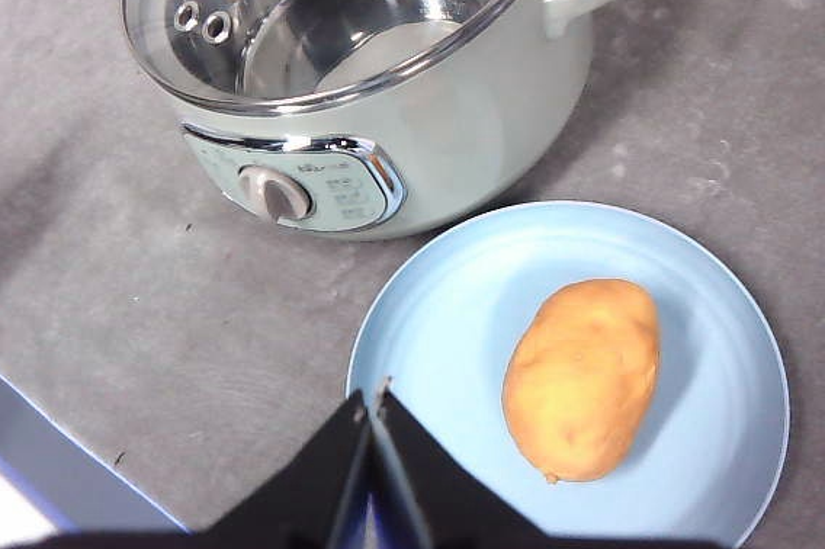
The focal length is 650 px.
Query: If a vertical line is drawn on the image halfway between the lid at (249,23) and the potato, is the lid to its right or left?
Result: Left
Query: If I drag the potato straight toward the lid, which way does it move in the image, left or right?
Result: Left
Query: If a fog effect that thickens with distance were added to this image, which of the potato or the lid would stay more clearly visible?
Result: The potato
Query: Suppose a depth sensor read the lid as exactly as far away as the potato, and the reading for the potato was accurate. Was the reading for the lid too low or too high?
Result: Too low
